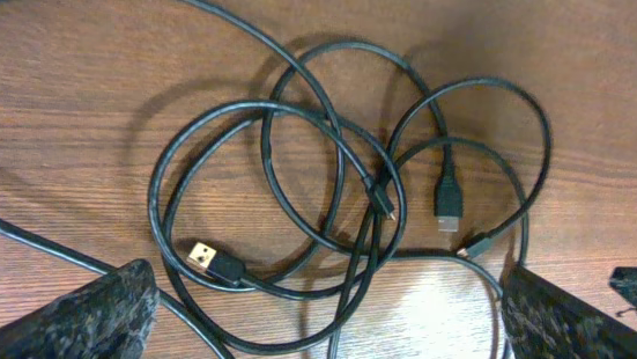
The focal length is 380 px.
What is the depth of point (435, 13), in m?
0.296
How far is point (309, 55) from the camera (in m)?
0.248
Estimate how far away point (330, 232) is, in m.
0.253
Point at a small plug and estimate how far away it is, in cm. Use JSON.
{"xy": [222, 266], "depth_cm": 21.7}
